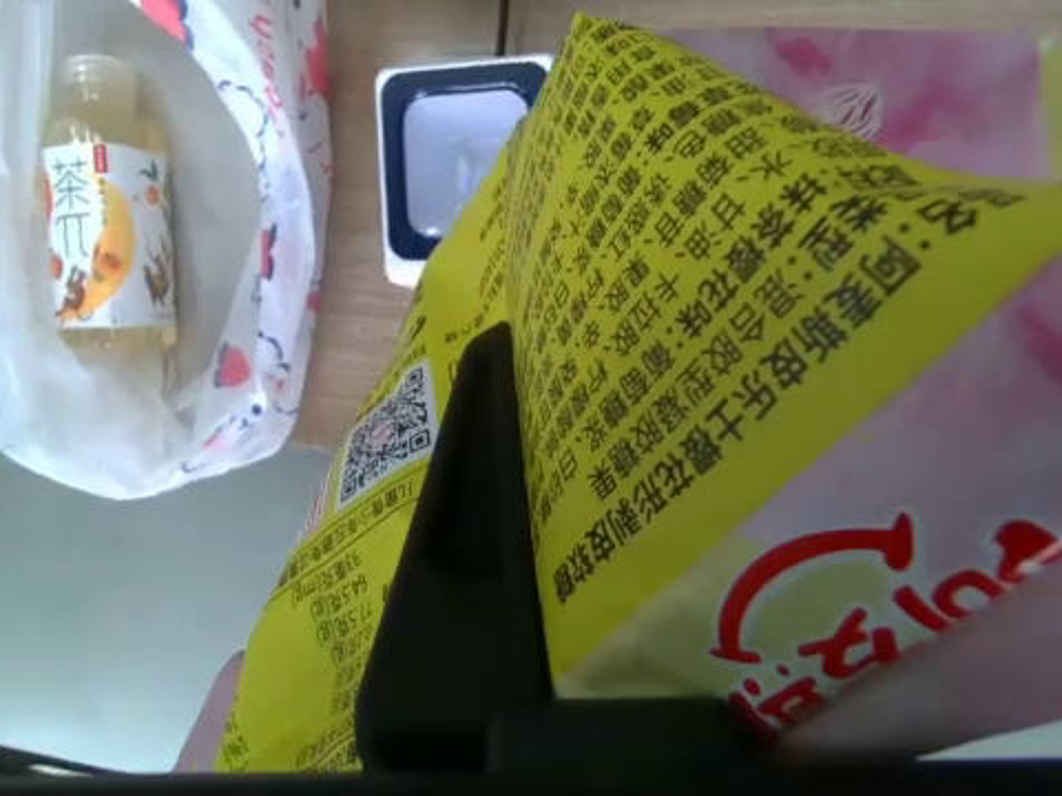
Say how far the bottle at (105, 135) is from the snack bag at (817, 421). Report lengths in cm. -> 47.4
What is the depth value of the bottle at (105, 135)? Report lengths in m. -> 0.426
